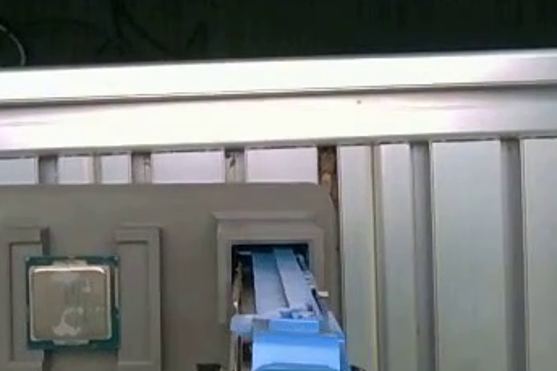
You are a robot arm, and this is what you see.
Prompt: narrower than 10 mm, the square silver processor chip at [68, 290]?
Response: No

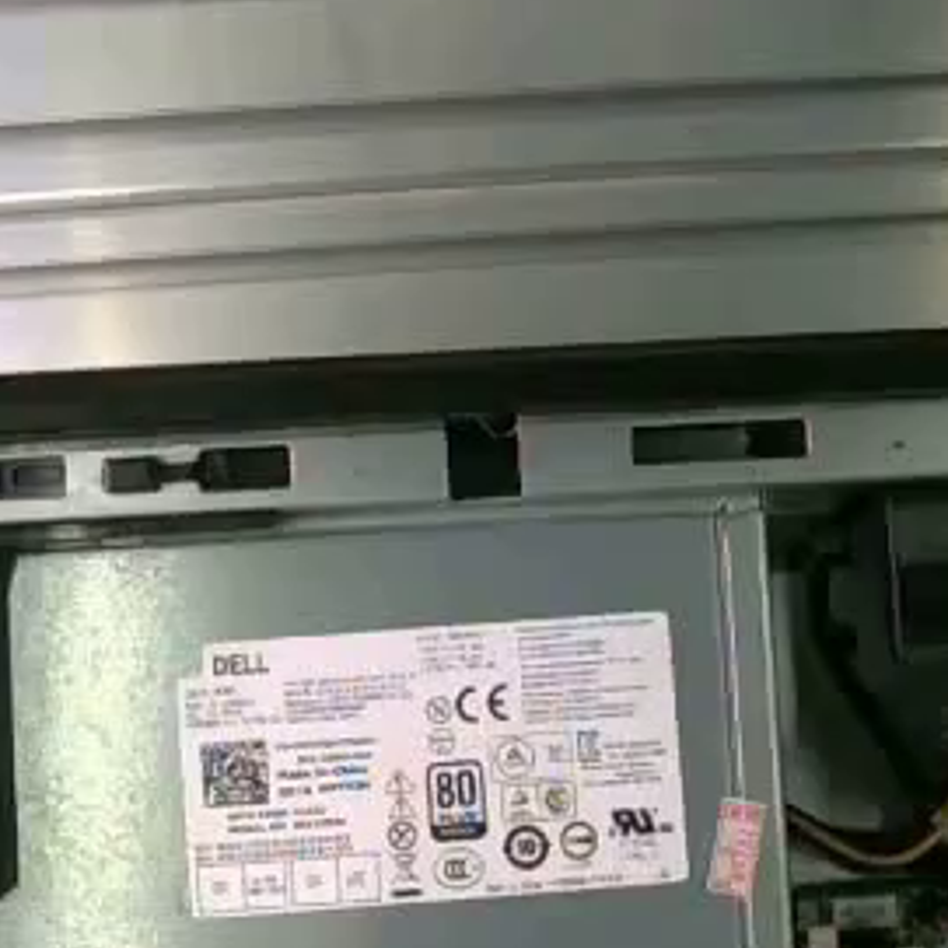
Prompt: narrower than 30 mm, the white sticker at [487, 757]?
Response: No

